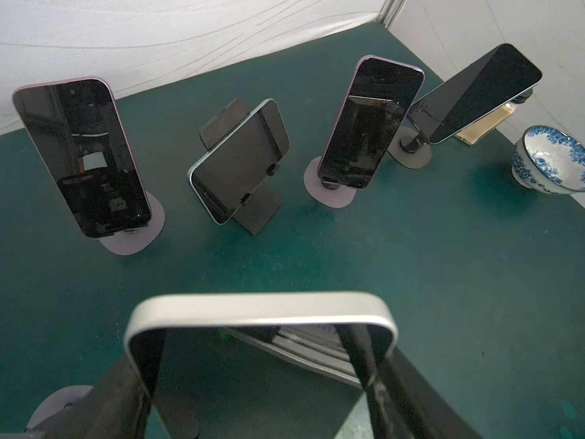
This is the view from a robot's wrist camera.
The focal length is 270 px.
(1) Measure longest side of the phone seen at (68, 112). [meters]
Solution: I'd say 0.144 m.
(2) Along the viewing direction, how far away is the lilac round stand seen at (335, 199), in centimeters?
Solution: Maybe 40.1 cm.
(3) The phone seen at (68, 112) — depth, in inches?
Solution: Depth: 8.7 in.
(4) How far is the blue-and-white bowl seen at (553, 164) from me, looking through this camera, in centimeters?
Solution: 45.8 cm.
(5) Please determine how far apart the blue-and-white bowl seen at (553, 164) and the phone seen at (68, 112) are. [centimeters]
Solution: Best guess: 71.4 cm.
